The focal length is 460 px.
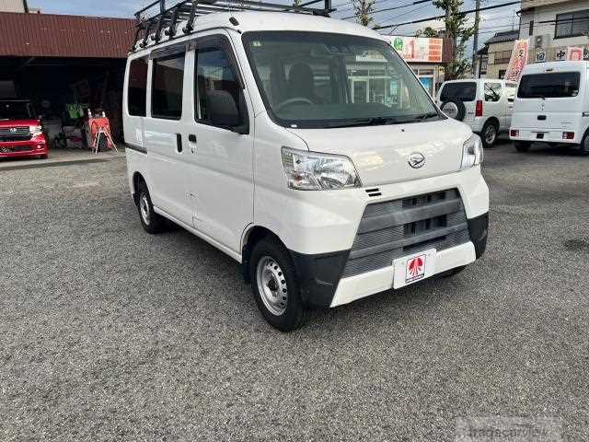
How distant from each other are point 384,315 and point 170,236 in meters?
3.11

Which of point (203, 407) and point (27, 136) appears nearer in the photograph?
point (203, 407)

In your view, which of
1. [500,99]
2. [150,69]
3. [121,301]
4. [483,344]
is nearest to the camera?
[483,344]

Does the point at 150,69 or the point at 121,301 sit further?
the point at 150,69

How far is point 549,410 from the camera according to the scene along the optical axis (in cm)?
241

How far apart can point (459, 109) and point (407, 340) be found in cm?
240

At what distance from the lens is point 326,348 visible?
10.0 feet

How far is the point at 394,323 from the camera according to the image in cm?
334

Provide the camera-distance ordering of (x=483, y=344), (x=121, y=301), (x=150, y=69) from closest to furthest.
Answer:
(x=483, y=344)
(x=121, y=301)
(x=150, y=69)

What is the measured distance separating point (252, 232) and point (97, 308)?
1.49 m

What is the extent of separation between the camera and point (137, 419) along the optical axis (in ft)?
7.95

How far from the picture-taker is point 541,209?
256 inches

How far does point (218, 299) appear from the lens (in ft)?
12.5

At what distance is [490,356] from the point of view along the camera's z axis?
2.90 meters

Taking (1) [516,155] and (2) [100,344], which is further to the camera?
(1) [516,155]

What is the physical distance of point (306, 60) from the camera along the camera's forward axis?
3375 millimetres

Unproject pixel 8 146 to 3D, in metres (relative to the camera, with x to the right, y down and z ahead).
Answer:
(-8.04, -2.09, 12.91)

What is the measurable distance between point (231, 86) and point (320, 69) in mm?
700

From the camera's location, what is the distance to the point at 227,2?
4.02 metres

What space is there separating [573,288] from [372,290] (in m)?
2.06

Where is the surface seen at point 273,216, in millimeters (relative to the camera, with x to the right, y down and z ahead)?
(-133, -27, 2945)

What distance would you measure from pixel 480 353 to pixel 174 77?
3342mm

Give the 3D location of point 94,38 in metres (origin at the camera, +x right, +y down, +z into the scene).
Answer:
(-6.34, -5.78, 14.52)
